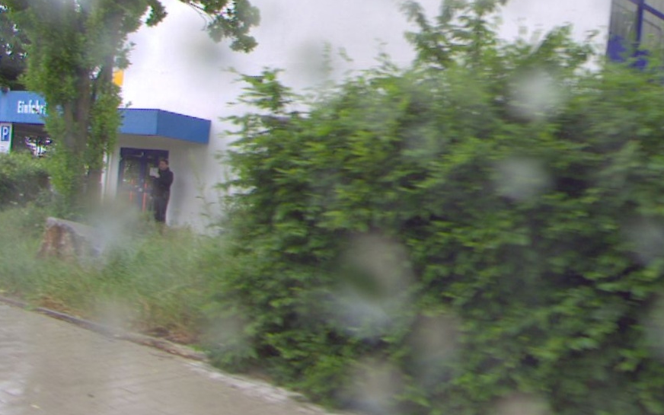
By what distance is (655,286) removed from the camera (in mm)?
3877

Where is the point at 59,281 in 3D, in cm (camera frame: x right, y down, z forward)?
(-269, 73, 815)

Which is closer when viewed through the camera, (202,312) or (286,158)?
(286,158)

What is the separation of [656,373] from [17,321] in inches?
229

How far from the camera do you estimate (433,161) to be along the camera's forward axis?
16.0ft

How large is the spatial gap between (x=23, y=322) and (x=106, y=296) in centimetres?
73

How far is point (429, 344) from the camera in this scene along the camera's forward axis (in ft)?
15.7

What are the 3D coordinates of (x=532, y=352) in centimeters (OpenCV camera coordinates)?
(119, 83, 431)

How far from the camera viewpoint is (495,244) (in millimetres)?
4438

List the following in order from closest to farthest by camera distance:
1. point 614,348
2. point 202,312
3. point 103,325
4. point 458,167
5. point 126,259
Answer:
point 614,348 → point 458,167 → point 202,312 → point 103,325 → point 126,259

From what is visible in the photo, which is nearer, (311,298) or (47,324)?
(311,298)

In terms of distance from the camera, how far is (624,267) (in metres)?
3.99

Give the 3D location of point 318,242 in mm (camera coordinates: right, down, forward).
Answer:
(-78, 243, 5510)

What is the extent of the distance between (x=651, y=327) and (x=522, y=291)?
0.85 m

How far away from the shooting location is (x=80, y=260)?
864 cm

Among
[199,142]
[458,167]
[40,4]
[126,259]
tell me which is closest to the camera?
[458,167]

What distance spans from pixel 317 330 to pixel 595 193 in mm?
2376

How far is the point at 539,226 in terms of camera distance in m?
4.43

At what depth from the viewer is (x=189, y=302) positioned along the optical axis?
23.0 ft

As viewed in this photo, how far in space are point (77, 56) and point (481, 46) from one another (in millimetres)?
8595

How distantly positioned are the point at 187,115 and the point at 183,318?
1347cm

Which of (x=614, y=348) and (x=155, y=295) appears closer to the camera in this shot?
(x=614, y=348)

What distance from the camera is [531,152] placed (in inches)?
177
